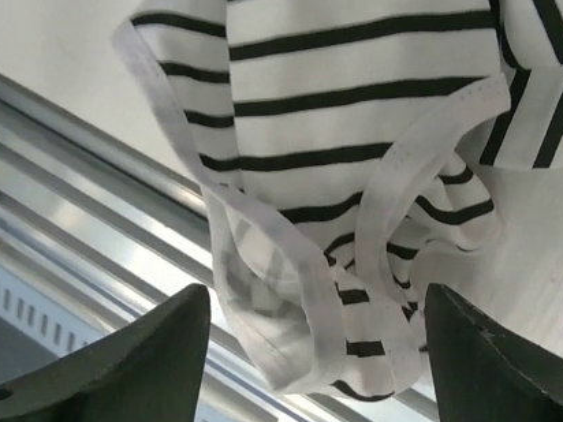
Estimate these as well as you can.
* **Distance (the point at (287,215), the point at (100,179)) (millimeters):** 152
* **the point at (224,347) or the point at (498,372) farther away:** point at (224,347)
* **depth to the point at (287,215) (millimeters):** 184
* **the point at (511,369) camera depth (millimeters):** 84
* **nearer item, the point at (488,385) vs the point at (100,179):** point at (488,385)
* **est. distance the point at (454,260) to the point at (511,369) (millimeters):** 142
* **camera range to the point at (454,260) (millimeters):** 222
